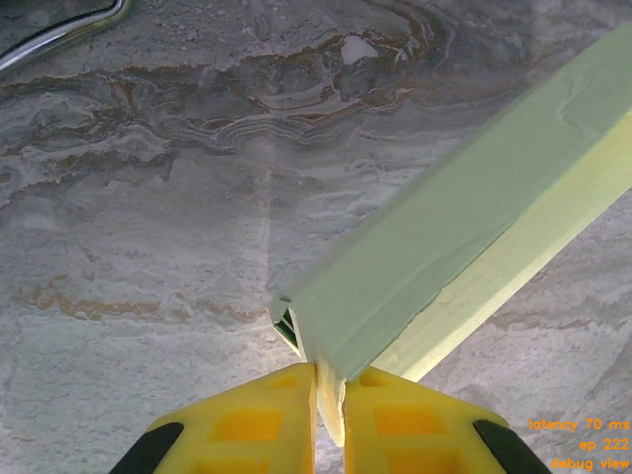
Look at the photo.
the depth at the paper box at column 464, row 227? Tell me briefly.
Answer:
I'd say 10.5 centimeters.
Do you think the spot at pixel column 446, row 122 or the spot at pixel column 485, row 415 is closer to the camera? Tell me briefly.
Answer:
The spot at pixel column 485, row 415 is closer to the camera.
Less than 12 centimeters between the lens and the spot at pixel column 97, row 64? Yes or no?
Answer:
no
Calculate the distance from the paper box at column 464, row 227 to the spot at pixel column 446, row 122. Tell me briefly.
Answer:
Estimated: 14.8 centimeters.
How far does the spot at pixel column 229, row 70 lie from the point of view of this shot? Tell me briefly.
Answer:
About 22.2 centimeters from the camera.
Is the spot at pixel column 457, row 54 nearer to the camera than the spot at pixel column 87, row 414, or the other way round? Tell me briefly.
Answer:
The spot at pixel column 87, row 414 is in front.
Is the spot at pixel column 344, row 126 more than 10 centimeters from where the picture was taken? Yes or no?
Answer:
yes
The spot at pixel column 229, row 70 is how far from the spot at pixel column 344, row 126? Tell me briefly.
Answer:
It's about 7.3 centimeters.
